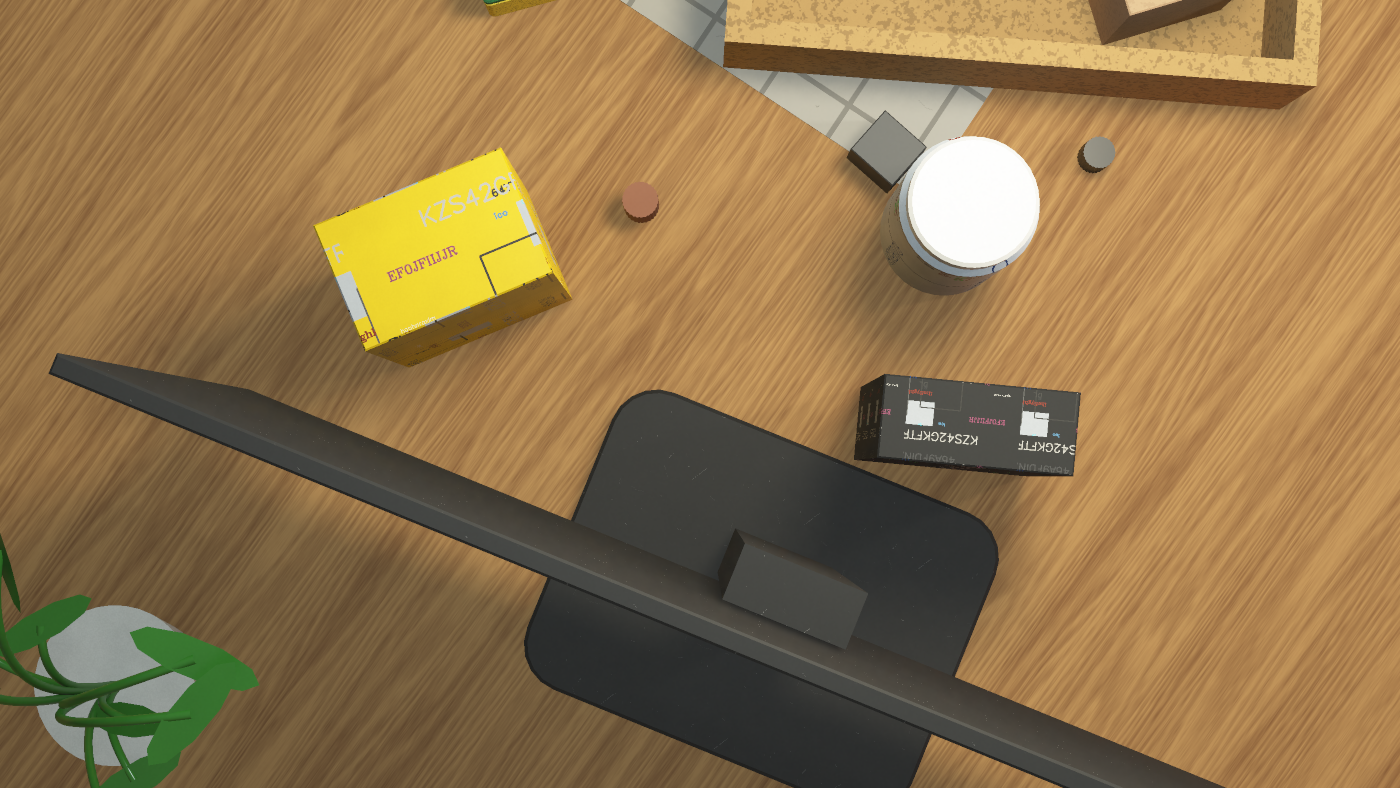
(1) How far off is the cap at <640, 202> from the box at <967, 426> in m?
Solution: 0.24
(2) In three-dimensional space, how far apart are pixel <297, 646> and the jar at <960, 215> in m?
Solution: 0.43
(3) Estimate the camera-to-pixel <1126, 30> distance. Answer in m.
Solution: 1.21
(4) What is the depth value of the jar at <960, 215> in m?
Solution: 1.10
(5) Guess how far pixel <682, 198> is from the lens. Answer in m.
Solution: 1.24
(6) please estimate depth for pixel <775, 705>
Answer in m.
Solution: 1.22
